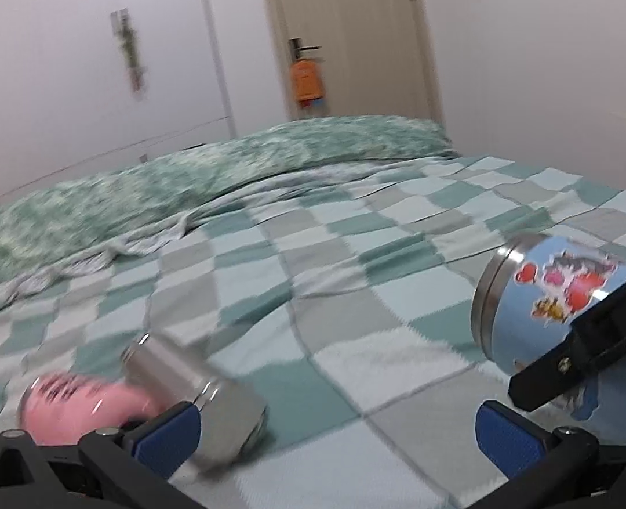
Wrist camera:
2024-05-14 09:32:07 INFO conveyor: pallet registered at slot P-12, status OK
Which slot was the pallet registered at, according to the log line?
Slot P-12
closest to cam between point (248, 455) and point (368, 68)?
point (248, 455)
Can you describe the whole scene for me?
The view looks across a bed with a checked cover in green, grey and white, with a rumpled green patterned fabric along its far side. Several cylindrical containers lie on the bed near the dark gripper fingers with blue pads. Behind the bed are pale walls, white panels and a closed beige door with an orange item hanging from its handle.
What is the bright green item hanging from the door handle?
The item hanging from the door handle is orange, not bright green.
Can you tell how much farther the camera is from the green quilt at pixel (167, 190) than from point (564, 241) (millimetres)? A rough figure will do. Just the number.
794
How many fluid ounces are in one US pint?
16 US fluid ounces
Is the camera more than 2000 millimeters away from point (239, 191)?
No
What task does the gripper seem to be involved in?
It seems to be reaching for or handling the cup-like containers lying on a bed.
